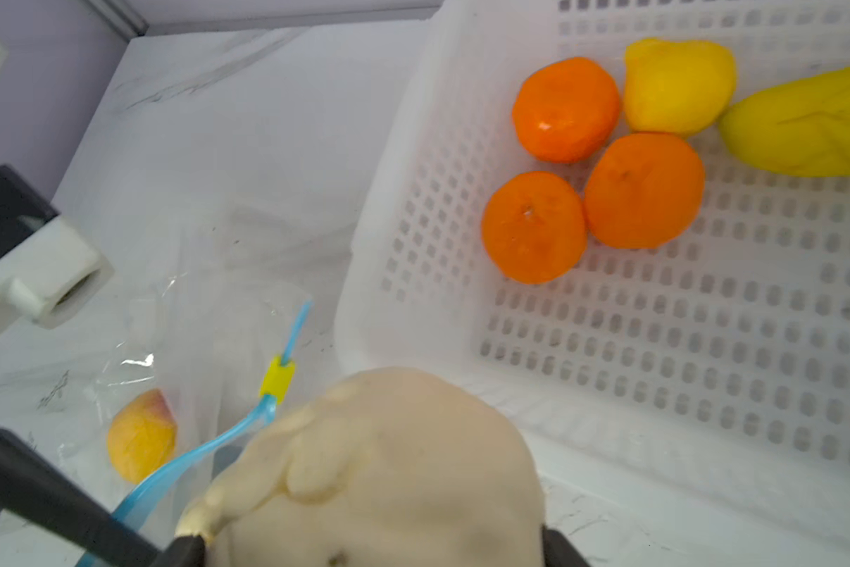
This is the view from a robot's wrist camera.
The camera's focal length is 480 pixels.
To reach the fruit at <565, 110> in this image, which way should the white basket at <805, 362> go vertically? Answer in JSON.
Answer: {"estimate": "up"}
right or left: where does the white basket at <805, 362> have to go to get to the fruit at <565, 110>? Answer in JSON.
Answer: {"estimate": "left"}
